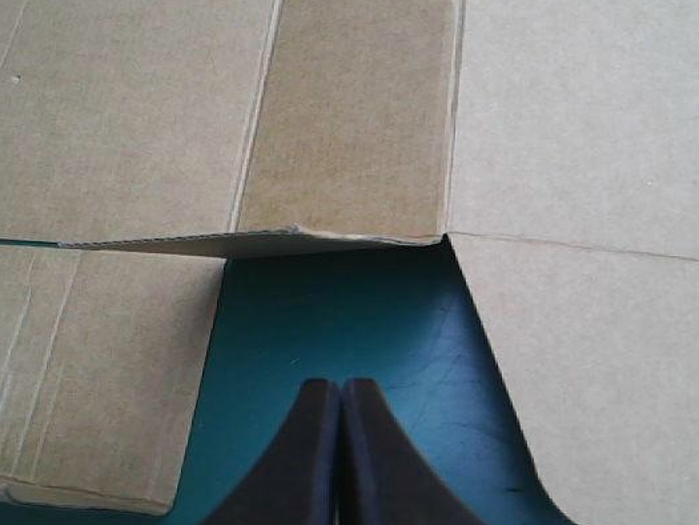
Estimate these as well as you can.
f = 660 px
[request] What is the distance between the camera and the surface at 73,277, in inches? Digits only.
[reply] 11.4
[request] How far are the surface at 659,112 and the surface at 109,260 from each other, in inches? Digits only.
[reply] 9.4
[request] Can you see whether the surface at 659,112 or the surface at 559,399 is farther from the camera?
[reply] surface at 659,112
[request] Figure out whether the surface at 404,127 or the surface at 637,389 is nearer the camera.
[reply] surface at 637,389
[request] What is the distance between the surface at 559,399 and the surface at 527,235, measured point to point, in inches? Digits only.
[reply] 2.5
